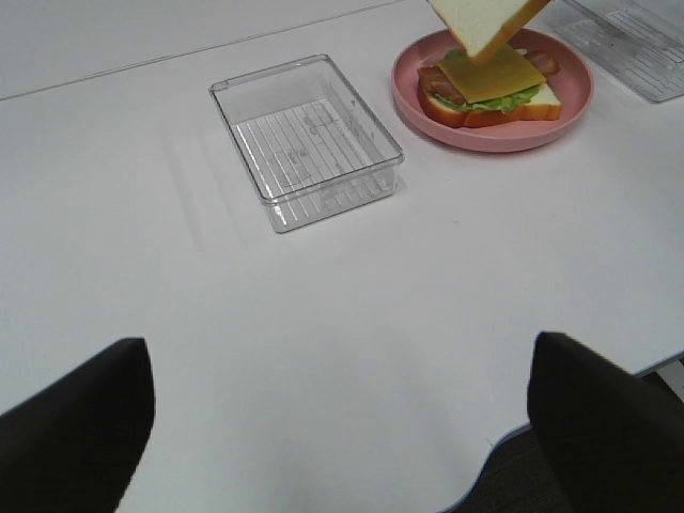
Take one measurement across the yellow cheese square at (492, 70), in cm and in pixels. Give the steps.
Real size ~ 9.1 cm
Opposite edges: (449, 80), (530, 63)
Size in pixels = sqrt((530 - 449)**2 + (80 - 63)**2) = 83 px
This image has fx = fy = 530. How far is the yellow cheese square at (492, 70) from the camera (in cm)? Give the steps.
Distance from the camera = focal length * real size / size in pixels = 530 * 9.1 / 83 = 58.1 cm
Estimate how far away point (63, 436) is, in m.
0.08
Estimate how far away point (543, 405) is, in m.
0.11
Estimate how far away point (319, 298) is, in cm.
42.6
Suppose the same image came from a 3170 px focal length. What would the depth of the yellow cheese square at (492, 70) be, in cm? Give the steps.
Distance from the camera = focal length * real size / size in pixels = 3170 * 9.1 / 83 = 347.6 cm
